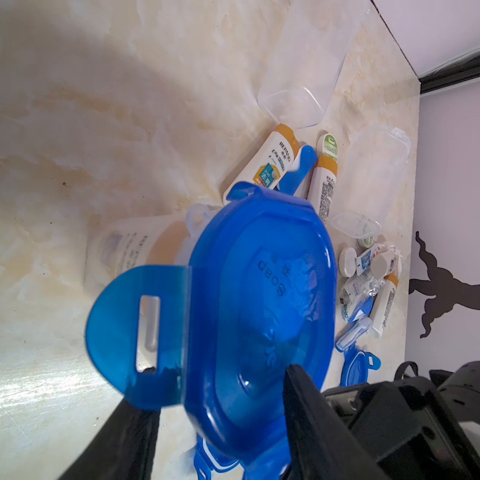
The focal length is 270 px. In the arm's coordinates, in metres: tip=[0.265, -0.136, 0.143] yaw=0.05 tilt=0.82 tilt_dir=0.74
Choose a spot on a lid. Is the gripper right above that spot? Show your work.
Lid: at (254, 244)
Where the gripper would land: (219, 382)
Error right in the picture ≈ 0.008 m
Error up in the picture ≈ 0.046 m
Picture right, in the arm's axes = (cos(yaw), sin(yaw)) = (cos(0.05), sin(0.05)) = (0.999, 0.050)
Picture up, in the arm's axes = (-sin(yaw), cos(yaw)) = (-0.050, 0.999)
Move = error right × picture right + error up × picture up = 0.008 × (0.999, 0.050) + 0.046 × (-0.050, 0.999) = (0.006, 0.046) m
New position = tip + move = (0.265, -0.136) + (0.006, 0.046) = (0.271, -0.090) m
Length of the move = √(0.006² + 0.046²) = 0.046 m
Lined up (within 0.02 m)? 0.046 ≥ 0.02, so no
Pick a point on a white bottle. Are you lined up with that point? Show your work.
White bottle: at (273, 159)
Where the gripper would land: (219, 382)
Error right in the picture ≈ 0.162 m
Error up in the picture ≈ 0.124 m
Picture right, in the arm's axes = (cos(yaw), sin(yaw)) = (cos(0.05), sin(0.05)) = (0.999, 0.050)
Picture up, in the arm's axes = (-sin(yaw), cos(yaw)) = (-0.050, 0.999)
Move = error right × picture right + error up × picture up = 0.162 × (0.999, 0.050) + 0.124 × (-0.050, 0.999) = (0.156, 0.132) m
New position = tip + move = (0.265, -0.136) + (0.156, 0.132) = (0.421, -0.004) m
Length of the move = √(0.156² + 0.132²) = 0.204 m
Lined up (within 0.02 m)? 0.204 ≥ 0.02, so no
